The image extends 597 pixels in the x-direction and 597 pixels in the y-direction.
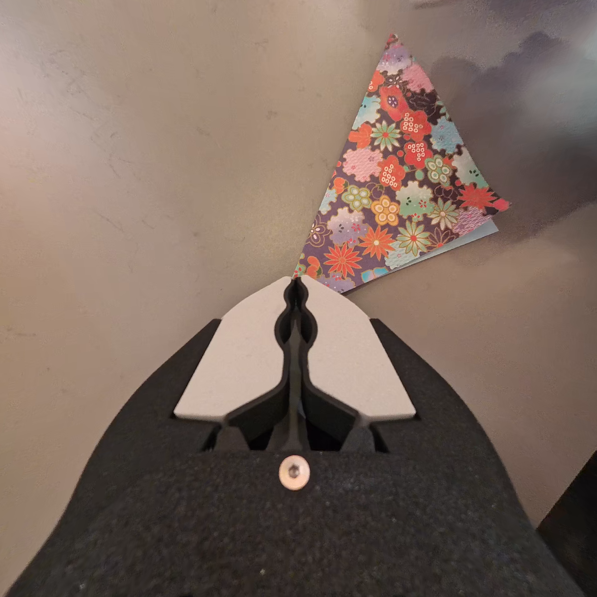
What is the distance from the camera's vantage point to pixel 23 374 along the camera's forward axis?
0.131 m

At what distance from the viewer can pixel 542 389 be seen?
0.468ft

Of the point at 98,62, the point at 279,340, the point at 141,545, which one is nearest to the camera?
the point at 141,545

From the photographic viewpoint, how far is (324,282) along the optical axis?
5.80 inches

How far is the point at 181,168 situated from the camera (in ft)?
0.508

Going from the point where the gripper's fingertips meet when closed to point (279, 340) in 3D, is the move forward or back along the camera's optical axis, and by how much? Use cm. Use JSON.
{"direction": "back", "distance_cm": 4.7}

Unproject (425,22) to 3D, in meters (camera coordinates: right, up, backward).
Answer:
(0.093, 0.202, -0.183)

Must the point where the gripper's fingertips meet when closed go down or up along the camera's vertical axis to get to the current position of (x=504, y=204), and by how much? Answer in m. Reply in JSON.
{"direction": "up", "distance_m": 0.048}

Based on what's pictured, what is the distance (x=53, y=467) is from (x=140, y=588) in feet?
0.454

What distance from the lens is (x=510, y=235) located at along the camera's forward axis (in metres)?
0.158

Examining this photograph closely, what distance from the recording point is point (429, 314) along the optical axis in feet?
0.483

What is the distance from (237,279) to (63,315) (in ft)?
0.314

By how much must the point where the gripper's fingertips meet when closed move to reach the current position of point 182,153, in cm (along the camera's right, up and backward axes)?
(-7.1, 8.1, -1.4)

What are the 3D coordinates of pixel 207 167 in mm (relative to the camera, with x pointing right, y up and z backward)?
(-57, 81, -156)

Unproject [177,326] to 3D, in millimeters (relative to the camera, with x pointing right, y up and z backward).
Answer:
(-67, -16, -139)

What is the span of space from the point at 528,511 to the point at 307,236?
19.0 cm

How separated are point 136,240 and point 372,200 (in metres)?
0.144

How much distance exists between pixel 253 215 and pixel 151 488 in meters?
0.136

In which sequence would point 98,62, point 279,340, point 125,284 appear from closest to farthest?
point 279,340, point 125,284, point 98,62

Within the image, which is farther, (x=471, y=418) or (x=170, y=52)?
(x=170, y=52)

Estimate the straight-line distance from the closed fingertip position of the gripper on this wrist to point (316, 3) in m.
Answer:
0.208

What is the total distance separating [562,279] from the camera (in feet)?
0.507

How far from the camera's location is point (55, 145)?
0.153 meters

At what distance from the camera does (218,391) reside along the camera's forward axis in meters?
0.069

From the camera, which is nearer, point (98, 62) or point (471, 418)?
point (471, 418)

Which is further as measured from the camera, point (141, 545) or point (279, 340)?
point (279, 340)

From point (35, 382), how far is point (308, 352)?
0.495 feet
